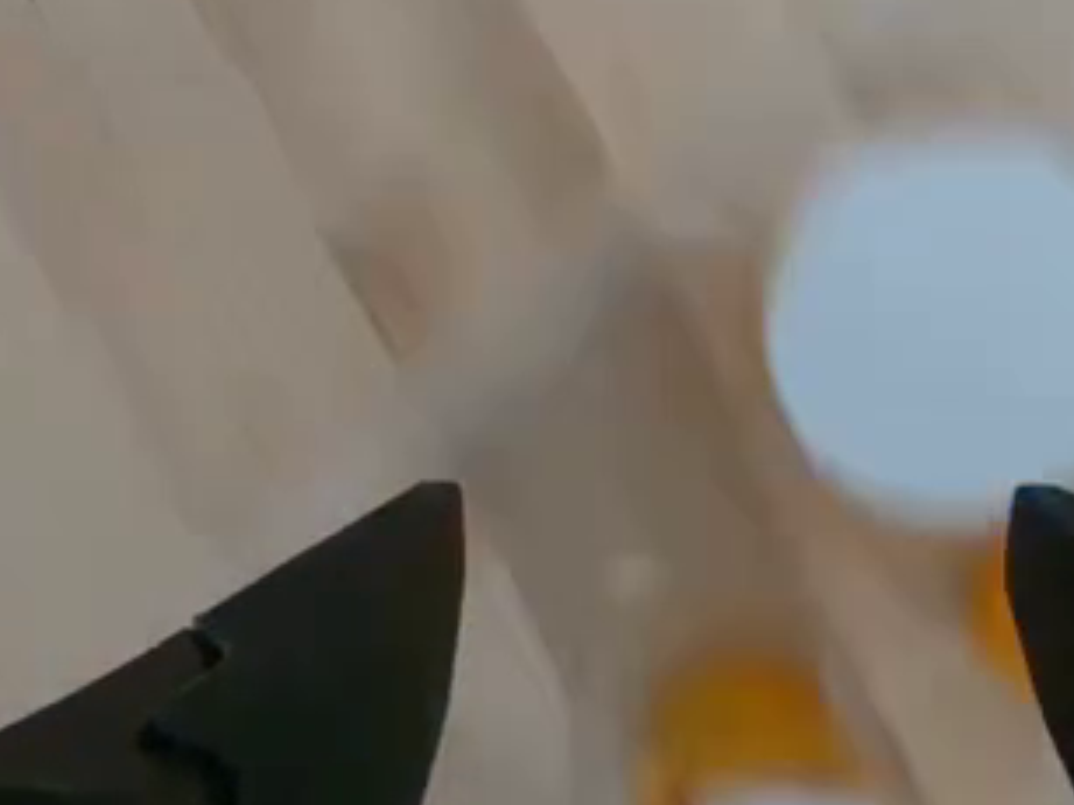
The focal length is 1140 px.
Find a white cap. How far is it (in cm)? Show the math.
Location: (967, 323)
Endpoints: (929, 138), (998, 513)
Size in the image = sqrt((998 - 929)^2 + (513 - 138)^2) = 381 px
Real size: about 4.5 cm
Distance = focal length * real size / size in the image = 1140 * 4.5 / 381 = 13.5 cm
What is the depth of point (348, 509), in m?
0.201
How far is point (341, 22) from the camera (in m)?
0.200
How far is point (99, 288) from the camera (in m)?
0.200
